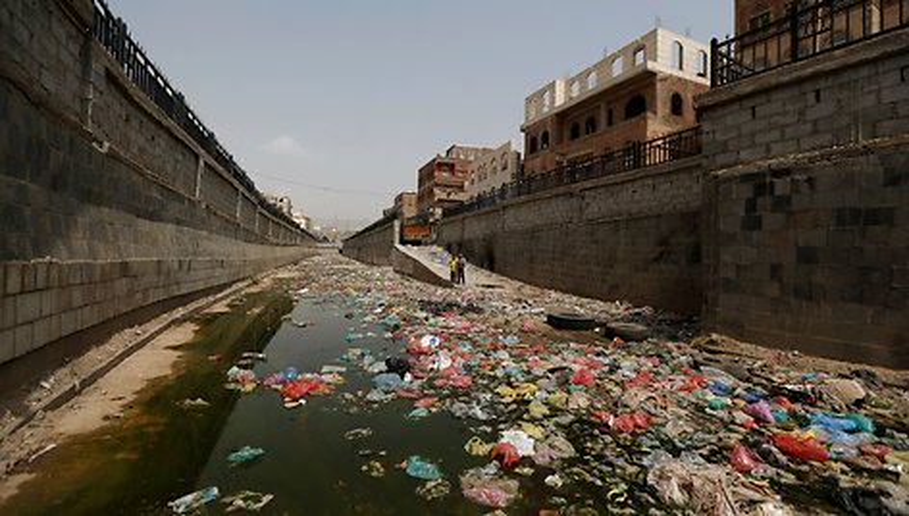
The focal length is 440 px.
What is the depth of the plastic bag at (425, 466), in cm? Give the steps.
Edges: (404, 462), (441, 476)
Real size ≈ 30.8 cm
Apparent size = √((441 − 404)² + (476 − 462)²) = 40 px
Depth = focal length × real size / apparent size = 440 × 30.8 / 40 = 338.8 cm
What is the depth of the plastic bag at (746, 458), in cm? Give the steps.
Edges: (732, 446), (758, 469)
Real size ≈ 27.7 cm
Apparent size = √((758 − 732)² + (469 − 446)²) = 35 px
Depth = focal length × real size / apparent size = 440 × 27.7 / 35 = 348.2 cm
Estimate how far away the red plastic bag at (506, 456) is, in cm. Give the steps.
Edges: (491, 455), (521, 455)
Real size ≈ 24.2 cm
Apparent size = 521 − 491 = 30 px
Depth = focal length × real size / apparent size = 440 × 24.2 / 30 = 354.9 cm
